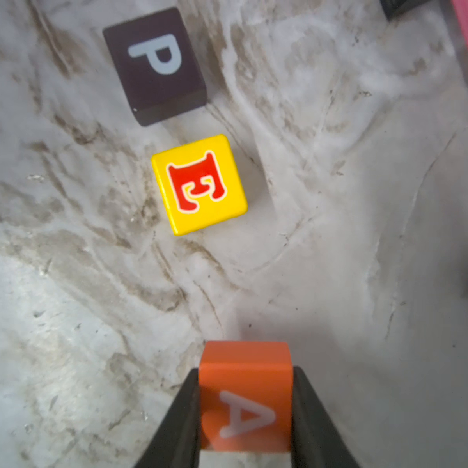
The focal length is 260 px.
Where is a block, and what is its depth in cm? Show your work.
Position in the image: (148, 44)
Edges: (119, 79), (193, 52)
Apparent span = sqrt((193 - 119)**2 + (79 - 52)**2) = 79 px
True span ~ 2.9 cm
Depth = focal length * true span / apparent span = 260 * 2.9 / 79 = 9.5 cm
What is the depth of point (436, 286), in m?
0.131
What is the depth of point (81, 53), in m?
0.107
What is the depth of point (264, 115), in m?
0.118
